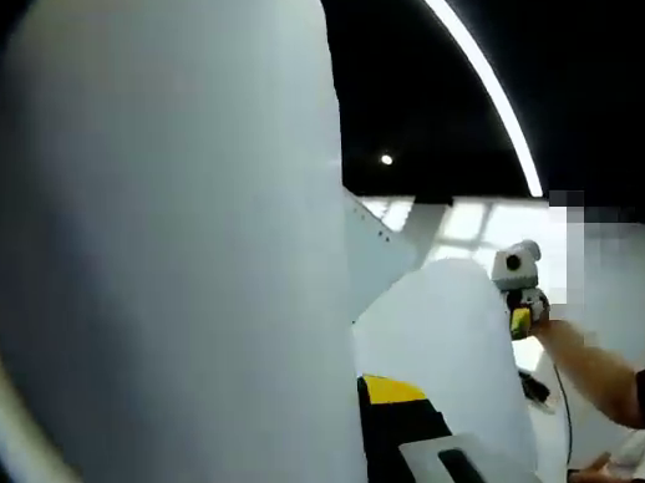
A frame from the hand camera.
Which lies at a shorter distance from the camera: pixel (492, 213) or pixel (379, 208)? Tell me briefly.
Answer:
Pixel (492, 213).
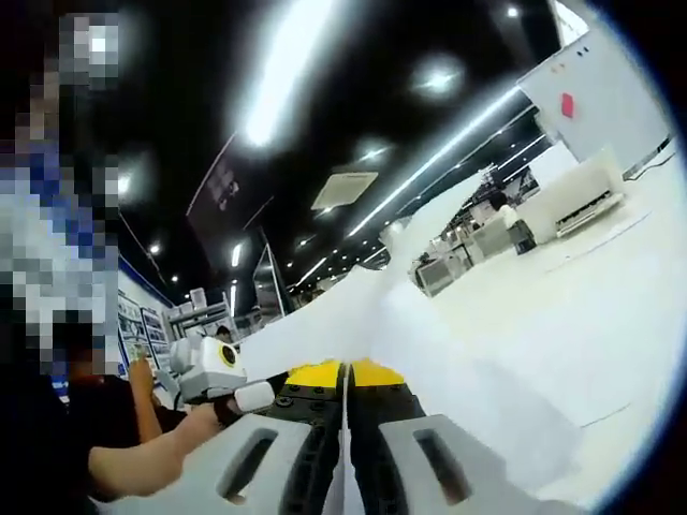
Which lies at a shorter distance from the camera: pixel (203, 398) or pixel (193, 121)? Tell me briefly.
Answer:
Pixel (203, 398).
